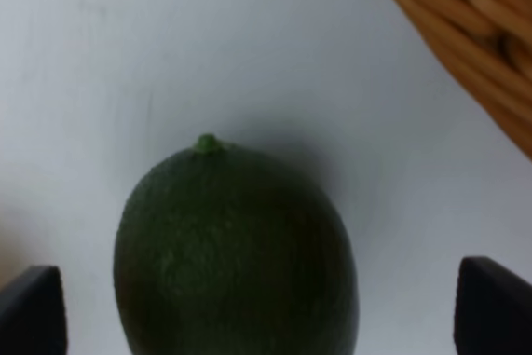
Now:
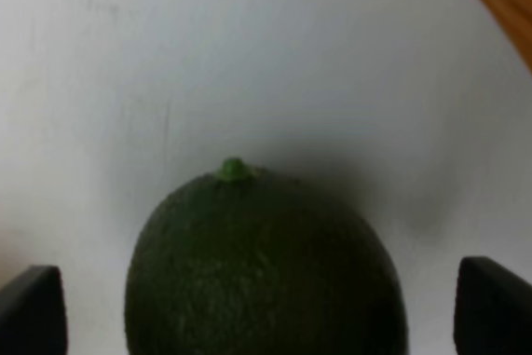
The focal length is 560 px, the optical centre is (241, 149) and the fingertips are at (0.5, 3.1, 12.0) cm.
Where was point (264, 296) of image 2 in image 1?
[232, 242]
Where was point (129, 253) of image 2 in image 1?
[118, 219]
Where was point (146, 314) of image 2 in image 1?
[133, 264]
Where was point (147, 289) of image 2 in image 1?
[133, 243]
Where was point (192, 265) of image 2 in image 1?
[172, 219]
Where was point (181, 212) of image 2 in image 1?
[162, 179]
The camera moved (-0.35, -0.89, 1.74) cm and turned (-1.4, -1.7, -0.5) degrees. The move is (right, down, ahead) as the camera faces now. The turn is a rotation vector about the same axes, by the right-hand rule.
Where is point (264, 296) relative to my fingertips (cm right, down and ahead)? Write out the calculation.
Match in image 1: (232, 242)
Lens distortion: small
Corrected for the turn = (232, 242) rotated by (1.4, 1.7, 0.5) degrees = (248, 228)
Disparity in y = 228 - 296 = -68 px
Pixels from centre = 228 - 149 = 79 px
Depth = (focal length · move down - pixels from centre · move ahead) / disparity = (560 · (-0.89) - 79 · 1.74) / (-68) = (-498.4 - 137.46) / (-68) = -635.86 / (-68) = 9.4 cm
Right of the camera = (x - centre x) · depth / focal length = (264 - 241) · 9.4 / 560 = 0.4 cm
Down from the camera = (y - centre y) · depth / focal length = (296 - 149) · 9.4 / 560 = 2.5 cm
From the fingertips = (right, down, depth) - fingertips = (0.4, 2.5, 9.4) - (0.5, 3.1, 12.0) = (-0.1, -0.6, -2.6) cm
Between the fingers? maybe
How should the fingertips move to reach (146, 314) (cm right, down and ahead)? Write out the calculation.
Match in image 1: (133, 264)
Lens distortion: small
Corrected for the turn = (133, 264) rotated by (1.4, 1.7, 0.5) degrees = (150, 248)
Disparity in y = 248 - 314 = -66 px
Pixels from centre = 248 - 149 = 99 px
Depth = (focal length · move down - pixels from centre · move ahead) / disparity = (560 · (-0.89) - 99 · 1.74) / (-66) = (-498.4 - 172.26) / (-66) = -670.66 / (-66) = 10.2 cm
Right of the camera = (x - centre x) · depth / focal length = (146 - 241) · 10.2 / 560 = -1.7 cm
Down from the camera = (y - centre y) · depth / focal length = (314 - 149) · 10.2 / 560 = 3.0 cm
From the fingertips = (right, down, depth) - fingertips = (-1.7, 3.0, 10.2) - (0.5, 3.1, 12.0) = (-2.2, -0.1, -1.8) cm
Between the fingers? maybe
